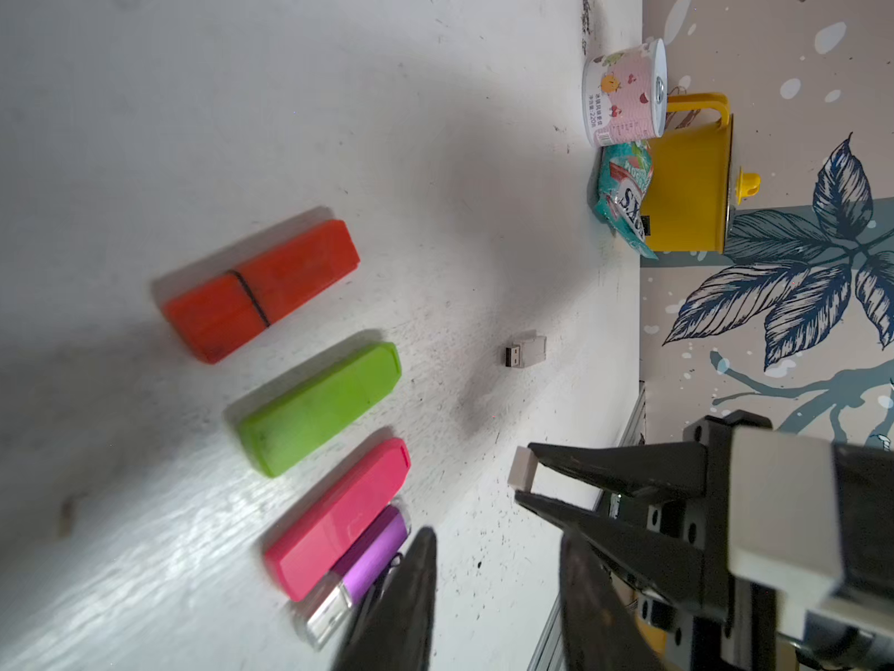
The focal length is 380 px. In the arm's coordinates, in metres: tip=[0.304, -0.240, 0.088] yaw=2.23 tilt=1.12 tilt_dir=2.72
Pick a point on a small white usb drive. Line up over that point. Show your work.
Small white usb drive: pixel (525, 350)
Spot straight below the gripper: (314, 481)
Gap right in the image ~ 0.147 m
Gap up in the image ~ 0.031 m
Image right, in the arm's axes = (cos(yaw), sin(yaw)) = (cos(2.23), sin(2.23)) = (-0.612, 0.790)
Image up, in the arm's axes = (-sin(yaw), cos(yaw)) = (-0.790, -0.612)
Move = gap right * image right + gap up * image up = 0.147 * (-0.612, 0.790) + 0.031 * (-0.790, -0.612) = (-0.114, 0.097) m
Target = tip + move = (0.304, -0.240) + (-0.114, 0.097) = (0.190, -0.143) m
Distance to move = sqrt((-0.114)**2 + 0.097**2) = 0.150 m
Lined up before the move (within 0.02 m)? 0.150 >= 0.02, so no
